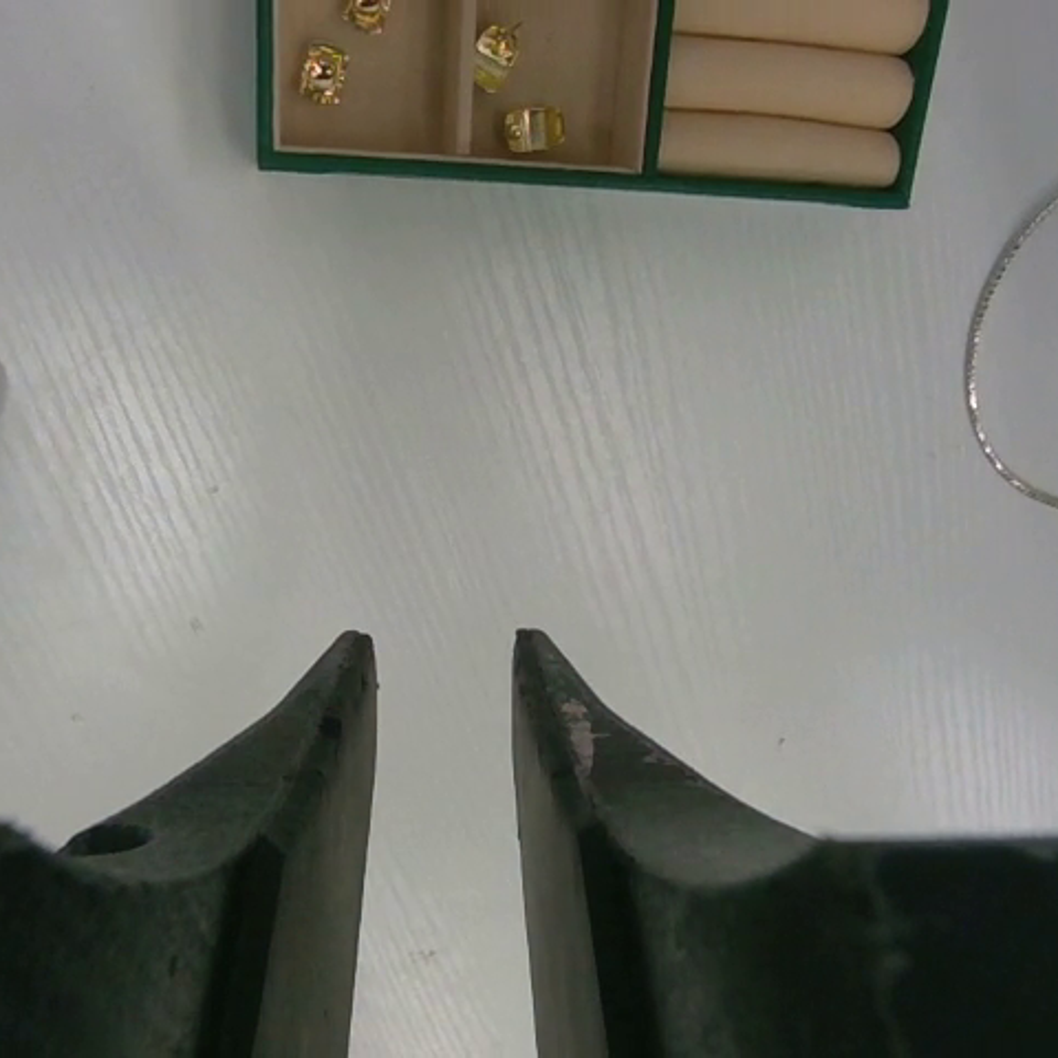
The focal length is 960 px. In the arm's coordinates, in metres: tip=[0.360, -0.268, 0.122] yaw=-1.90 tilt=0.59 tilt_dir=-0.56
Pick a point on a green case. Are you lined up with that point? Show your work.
Green case: pixel (272, 159)
Going straight down, the gripper lands at: (381, 477)
Error right in the picture ≈ -0.024 m
Error up in the picture ≈ 0.077 m
Picture right, in the arm's axes = (cos(yaw), sin(yaw)) = (cos(-1.90), sin(-1.90)) = (-0.323, -0.946)
Picture up, in the arm's axes = (-sin(yaw), cos(yaw)) = (0.946, -0.323)
Move = error right × picture right + error up × picture up = -0.024 × (-0.323, -0.946) + 0.077 × (0.946, -0.323) = (0.081, -0.002) m
New position = tip + move = (0.360, -0.268) + (0.081, -0.002) = (0.441, -0.270) m
Length of the move = √(0.081² + (-0.002)²) = 0.081 m
Lined up (within 0.02 m)? 0.081 ≥ 0.02, so no
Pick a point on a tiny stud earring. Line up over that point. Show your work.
Tiny stud earring: pixel (325, 65)
Going straight down, the gripper lands at: (381, 477)
Error right in the picture ≈ -0.011 m
Error up in the picture ≈ 0.099 m
Picture right, in the arm's axes = (cos(yaw), sin(yaw)) = (cos(-1.90), sin(-1.90)) = (-0.323, -0.946)
Picture up, in the arm's axes = (-sin(yaw), cos(yaw)) = (0.946, -0.323)
Move = error right × picture right + error up × picture up = -0.011 × (-0.323, -0.946) + 0.099 × (0.946, -0.323) = (0.097, -0.022) m
New position = tip + move = (0.360, -0.268) + (0.097, -0.022) = (0.457, -0.290) m
Length of the move = √(0.097² + (-0.022)²) = 0.099 m
Already lined up (within 0.02 m)? 0.099 ≥ 0.02, so no
